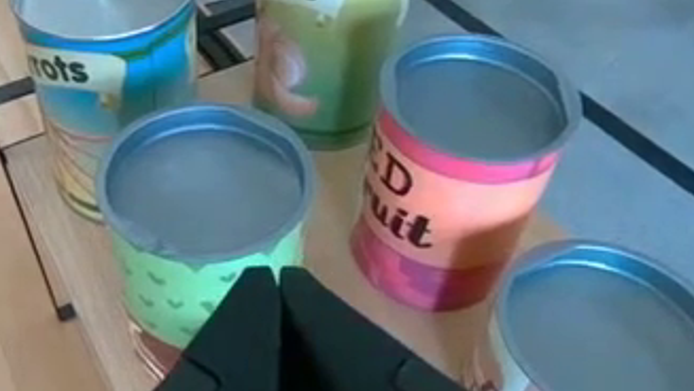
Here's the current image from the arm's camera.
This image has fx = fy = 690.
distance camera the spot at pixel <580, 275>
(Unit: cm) 23.8 cm
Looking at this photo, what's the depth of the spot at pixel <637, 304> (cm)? 23.3 cm
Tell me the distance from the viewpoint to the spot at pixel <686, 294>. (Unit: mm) 231 mm
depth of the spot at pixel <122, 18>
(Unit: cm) 22.8 cm
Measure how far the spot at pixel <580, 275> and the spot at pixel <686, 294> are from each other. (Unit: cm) 2.9 cm
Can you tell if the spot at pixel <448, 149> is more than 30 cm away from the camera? nope
